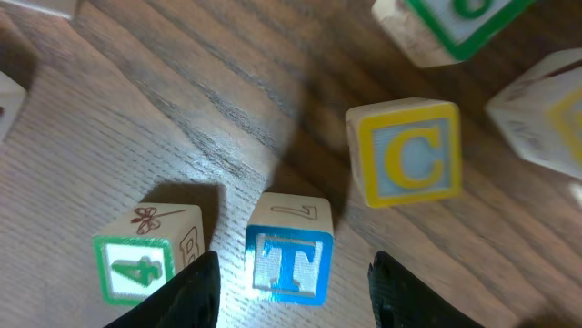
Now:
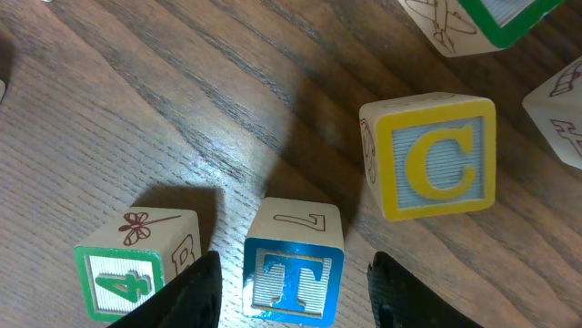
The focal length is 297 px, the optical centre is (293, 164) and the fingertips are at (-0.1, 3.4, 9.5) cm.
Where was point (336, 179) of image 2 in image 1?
[326, 175]
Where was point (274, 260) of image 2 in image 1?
[272, 244]
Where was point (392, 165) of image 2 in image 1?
[373, 159]
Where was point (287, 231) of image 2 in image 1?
[283, 220]
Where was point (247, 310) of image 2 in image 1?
[248, 293]
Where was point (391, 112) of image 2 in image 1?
[371, 114]
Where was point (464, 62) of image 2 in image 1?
[435, 72]
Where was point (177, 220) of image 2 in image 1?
[183, 214]
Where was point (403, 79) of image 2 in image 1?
[383, 87]
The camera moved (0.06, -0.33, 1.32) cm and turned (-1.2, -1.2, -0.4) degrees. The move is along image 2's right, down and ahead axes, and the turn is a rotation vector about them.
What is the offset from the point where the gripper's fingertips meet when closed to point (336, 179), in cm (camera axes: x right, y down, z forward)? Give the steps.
Same point in image 1: (326, 175)
Lens distortion: small
Without the rotation = (326, 175) rotated by (1.2, 1.2, 0.4) degrees = (332, 169)
Shift in y = 169 − 179 = -10 px
Pixels from centre = 169 − 164 = 5 px
Depth = (focal length × move down − pixels from centre × move ahead) ÷ shift = (297 × (-0.33) − 5 × 1.32) ÷ (-10) = (-98.01 − 6.6) ÷ (-10) = -104.61 ÷ (-10) = 10.5 cm
Right of the camera = (x − centre x) × depth ÷ focal length = (336 − 293) × 10.5 ÷ 297 = 1.5 cm
Down from the camera = (y − centre y) × depth ÷ focal length = (179 − 164) × 10.5 ÷ 297 = 0.5 cm
Offset = (right, down, depth) − fingertips = (1.5, 0.5, 10.5) − (-0.1, 3.4, 9.5) = (1.6, -2.9, 1.0) cm
Between the fingers? no
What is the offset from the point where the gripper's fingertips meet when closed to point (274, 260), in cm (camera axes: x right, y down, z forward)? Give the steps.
Same point in image 1: (272, 244)
Lens distortion: small
Without the rotation = (272, 244) rotated by (1.2, 1.2, 0.4) degrees = (278, 237)
Shift in y = 237 − 260 = -23 px
Pixels from centre = 237 − 164 = 73 px
Depth = (focal length × move down − pixels from centre × move ahead) ÷ shift = (297 × (-0.33) − 73 × 1.32) ÷ (-23) = (-98.01 − 96.36) ÷ (-23) = -194.37 ÷ (-23) = 8.5 cm
Right of the camera = (x − centre x) × depth ÷ focal length = (274 − 293) × 8.5 ÷ 297 = -0.5 cm
Down from the camera = (y − centre y) × depth ÷ focal length = (260 − 164) × 8.5 ÷ 297 = 2.7 cm
Offset = (right, down, depth) − fingertips = (-0.5, 2.7, 8.5) − (-0.1, 3.4, 9.5) = (-0.4, -0.7, -1.0) cm
Between the fingers? maybe
